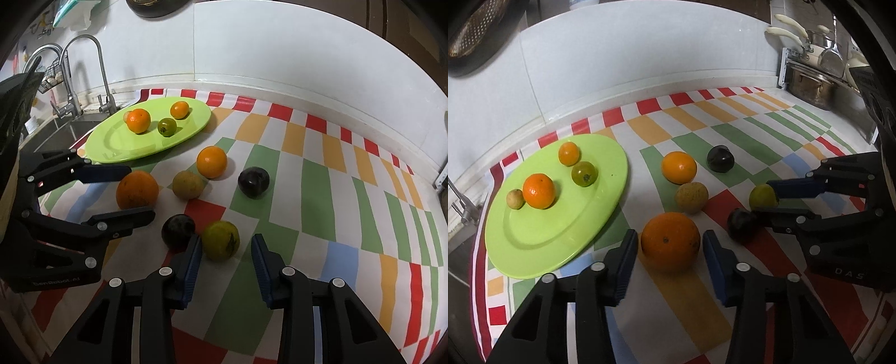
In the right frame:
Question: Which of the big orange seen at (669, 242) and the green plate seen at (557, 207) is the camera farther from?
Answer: The green plate

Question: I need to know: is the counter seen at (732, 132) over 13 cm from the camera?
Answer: Yes

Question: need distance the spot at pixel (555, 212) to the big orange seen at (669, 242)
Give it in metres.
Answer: 0.135 m

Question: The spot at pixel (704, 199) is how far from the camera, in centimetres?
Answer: 14.5 cm

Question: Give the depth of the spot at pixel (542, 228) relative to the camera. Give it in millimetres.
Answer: 142 mm

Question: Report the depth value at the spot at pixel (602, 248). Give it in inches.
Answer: 5.2 in

